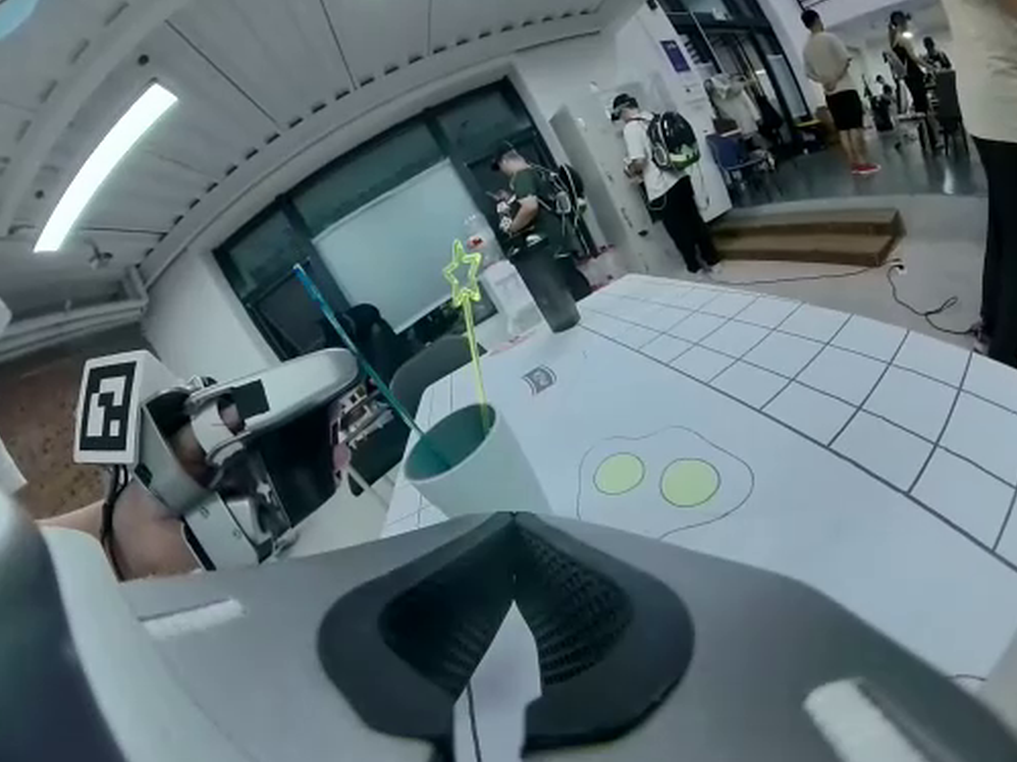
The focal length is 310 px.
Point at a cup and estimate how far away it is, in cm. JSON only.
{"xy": [467, 465], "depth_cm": 17.2}
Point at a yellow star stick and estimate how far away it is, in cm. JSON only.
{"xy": [463, 290], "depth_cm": 20.9}
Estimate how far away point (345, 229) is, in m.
2.787
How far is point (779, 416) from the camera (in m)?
0.208
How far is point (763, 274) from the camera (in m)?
1.917
